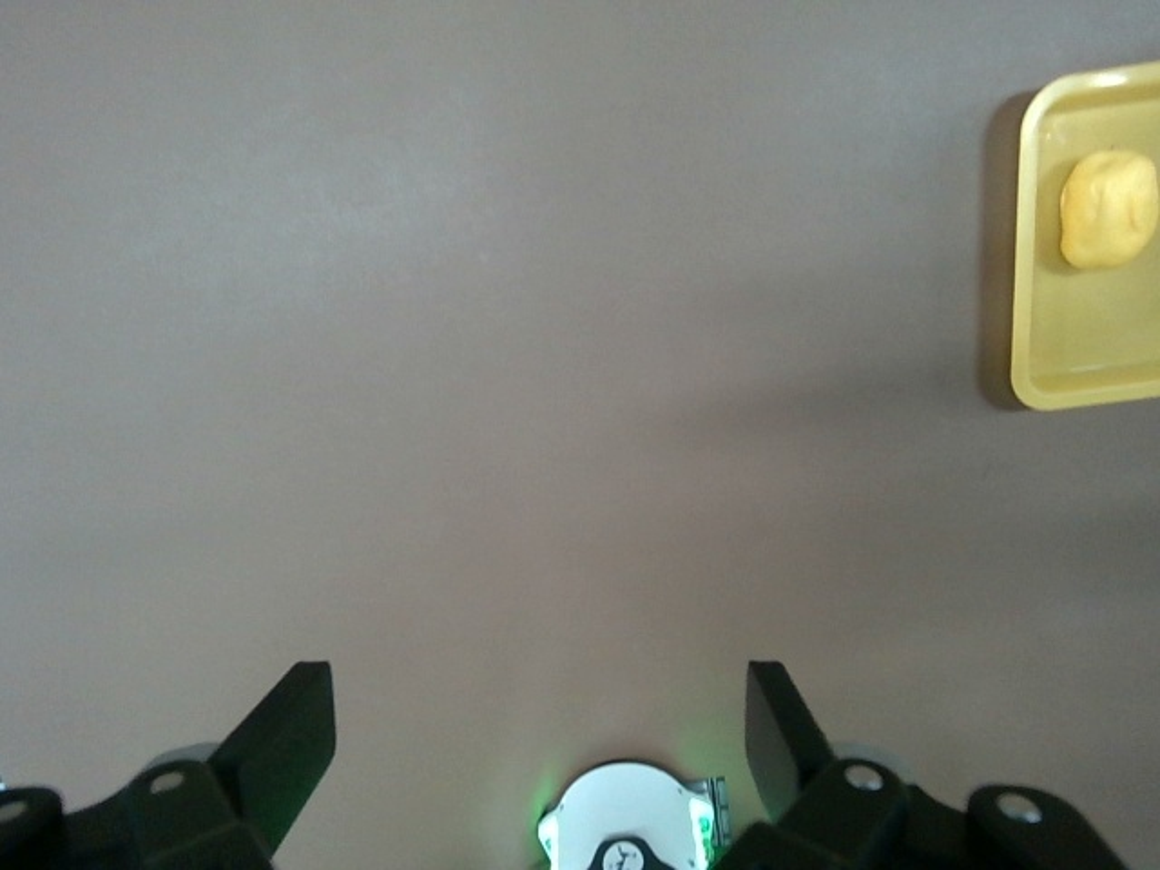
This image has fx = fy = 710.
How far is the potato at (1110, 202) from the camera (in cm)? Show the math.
Actual size ≈ 8.9 cm
Edge pixels: (1110, 151), (1110, 267)
Size in the image = 267 - 151 = 116 px
Depth = focal length × actual size / size in the image = 710 × 8.9 / 116 = 54.5 cm
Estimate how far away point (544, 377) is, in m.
0.620
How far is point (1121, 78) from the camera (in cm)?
52.7
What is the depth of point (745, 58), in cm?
54.6
